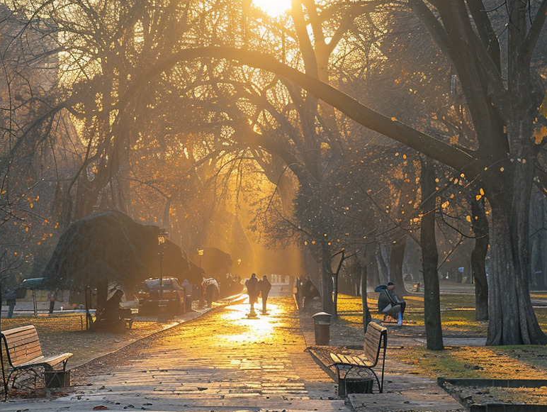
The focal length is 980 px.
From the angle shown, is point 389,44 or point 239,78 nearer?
point 389,44

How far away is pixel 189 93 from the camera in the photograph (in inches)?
1132

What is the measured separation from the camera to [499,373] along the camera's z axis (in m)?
17.1

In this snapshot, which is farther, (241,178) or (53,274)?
(241,178)

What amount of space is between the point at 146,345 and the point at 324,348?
6744 millimetres

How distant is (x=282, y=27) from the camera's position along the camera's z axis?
34.7 m

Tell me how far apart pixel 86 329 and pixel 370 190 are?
11963 millimetres

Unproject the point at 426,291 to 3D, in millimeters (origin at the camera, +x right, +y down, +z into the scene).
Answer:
(3569, 1978, 22857)

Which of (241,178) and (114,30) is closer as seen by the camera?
(114,30)

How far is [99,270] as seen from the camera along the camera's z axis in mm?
33604

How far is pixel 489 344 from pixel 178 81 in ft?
32.5

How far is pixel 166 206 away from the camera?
7496cm

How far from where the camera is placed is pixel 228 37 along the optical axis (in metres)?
22.9

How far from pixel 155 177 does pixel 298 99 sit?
1612 cm

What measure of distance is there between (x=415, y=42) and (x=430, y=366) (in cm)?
1483

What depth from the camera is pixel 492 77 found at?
910 inches

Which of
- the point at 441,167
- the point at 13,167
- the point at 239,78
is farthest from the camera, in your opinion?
the point at 239,78

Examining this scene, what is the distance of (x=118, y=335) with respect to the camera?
3280 centimetres

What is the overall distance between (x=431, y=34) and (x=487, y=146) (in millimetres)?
3052

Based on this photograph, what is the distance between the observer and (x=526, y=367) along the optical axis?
18.0m

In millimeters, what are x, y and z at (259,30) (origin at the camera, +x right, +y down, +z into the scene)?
(-474, -6037, 33747)

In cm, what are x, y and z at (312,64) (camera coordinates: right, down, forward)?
(142, -520, 3605)

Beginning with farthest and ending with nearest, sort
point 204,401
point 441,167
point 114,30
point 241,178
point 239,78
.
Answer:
point 241,178
point 239,78
point 441,167
point 114,30
point 204,401
